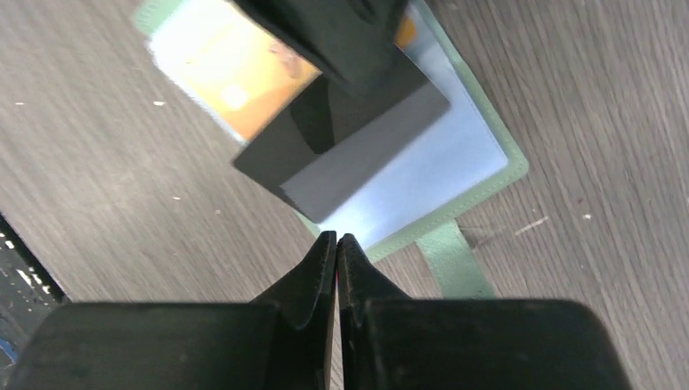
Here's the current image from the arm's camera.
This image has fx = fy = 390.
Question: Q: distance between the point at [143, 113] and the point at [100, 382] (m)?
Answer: 0.187 metres.

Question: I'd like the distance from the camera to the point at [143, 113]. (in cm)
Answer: 19.0 centimetres.

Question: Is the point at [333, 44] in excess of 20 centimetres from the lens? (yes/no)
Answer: No.

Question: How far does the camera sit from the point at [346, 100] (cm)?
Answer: 16.1 centimetres.

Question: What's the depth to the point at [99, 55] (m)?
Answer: 0.183 metres.

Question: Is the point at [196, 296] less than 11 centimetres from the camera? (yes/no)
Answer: No.

